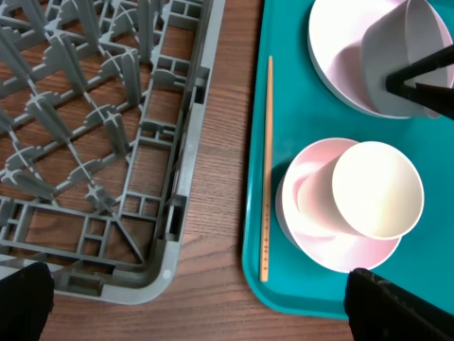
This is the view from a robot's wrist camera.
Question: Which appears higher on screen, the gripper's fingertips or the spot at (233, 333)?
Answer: The gripper's fingertips

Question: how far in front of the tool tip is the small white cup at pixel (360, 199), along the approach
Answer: 0.134 metres

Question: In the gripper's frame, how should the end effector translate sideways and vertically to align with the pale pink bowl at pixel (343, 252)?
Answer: 0.129 metres to the right / 0.114 metres down

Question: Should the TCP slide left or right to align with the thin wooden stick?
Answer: Right

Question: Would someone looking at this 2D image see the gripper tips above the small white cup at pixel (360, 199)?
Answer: No

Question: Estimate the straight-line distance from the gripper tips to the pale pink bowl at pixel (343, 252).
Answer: 0.225 metres

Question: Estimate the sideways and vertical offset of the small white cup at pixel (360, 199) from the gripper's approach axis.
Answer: 0.126 metres to the right / 0.052 metres down

